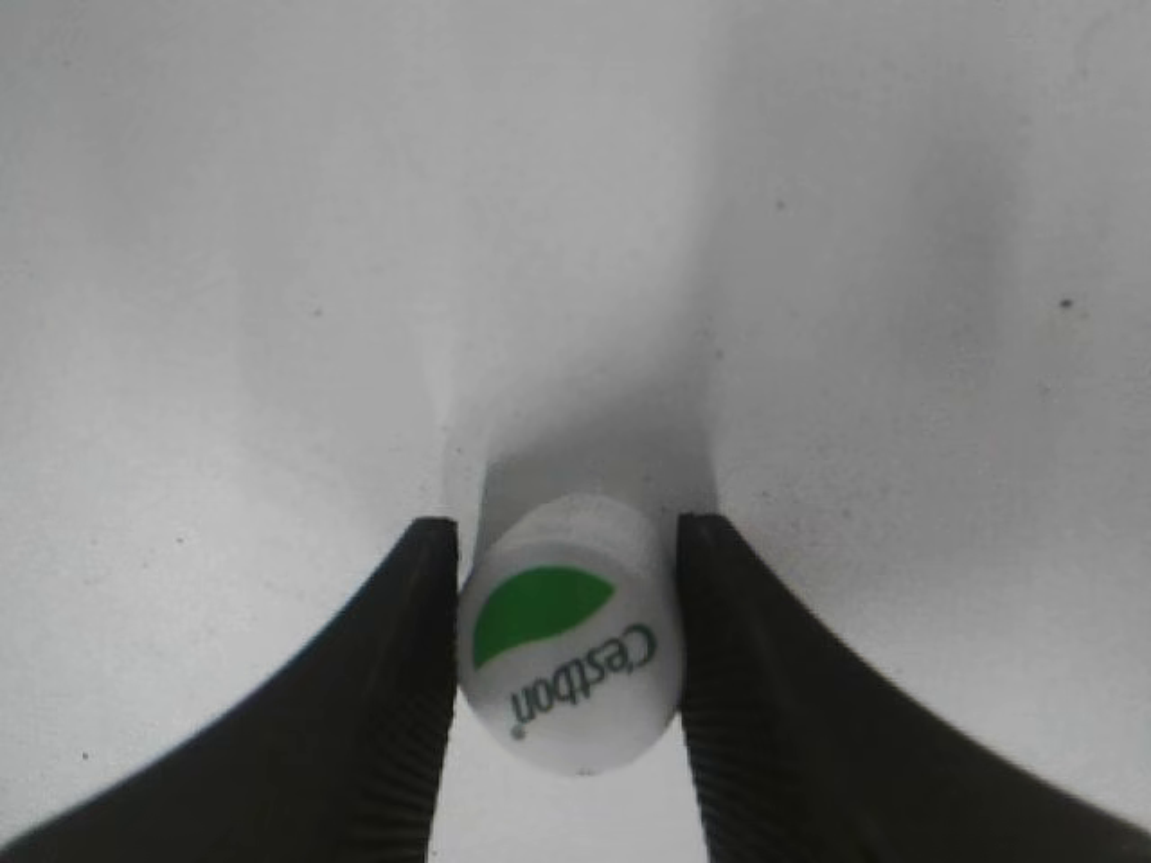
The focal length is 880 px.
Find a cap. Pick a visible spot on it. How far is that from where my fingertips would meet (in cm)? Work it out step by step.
Where the fingertips would meet: pixel (571, 583), depth ≈ 12.1 cm
Cap: pixel (569, 658), depth ≈ 11.4 cm
Ahead = object depth - fingertip depth = 11.4 - 12.1 = -0.7 cm
Right of the fingertips ≈ 0.0 cm
Down from the fingertips ≈ 0.8 cm
Distance = sqrt(ahead^2 + right^2 + down^2) = sqrt((-0.7)^2 + 0.0^2 + 0.8^2) = 1.1 cm
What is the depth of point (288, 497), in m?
0.14
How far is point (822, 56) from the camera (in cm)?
11.1
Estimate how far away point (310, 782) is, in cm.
6.4
